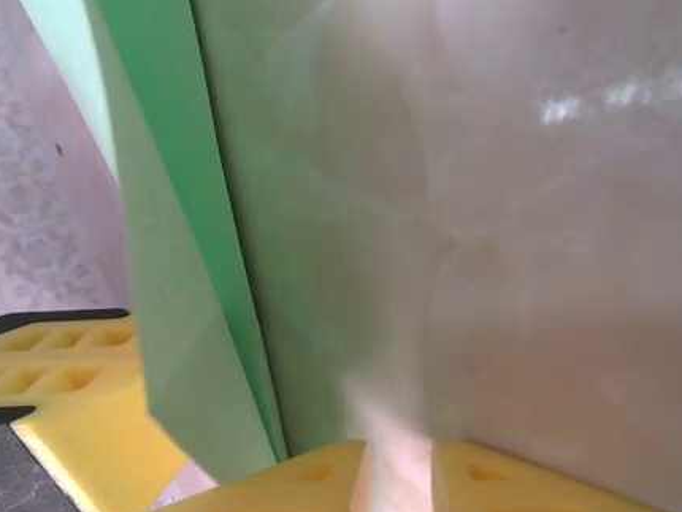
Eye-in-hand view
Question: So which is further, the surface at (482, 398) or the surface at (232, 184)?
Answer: the surface at (232, 184)

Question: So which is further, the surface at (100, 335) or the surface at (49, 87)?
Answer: the surface at (49, 87)

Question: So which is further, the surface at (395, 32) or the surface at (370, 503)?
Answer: the surface at (370, 503)

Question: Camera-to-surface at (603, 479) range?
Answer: 7.0 cm

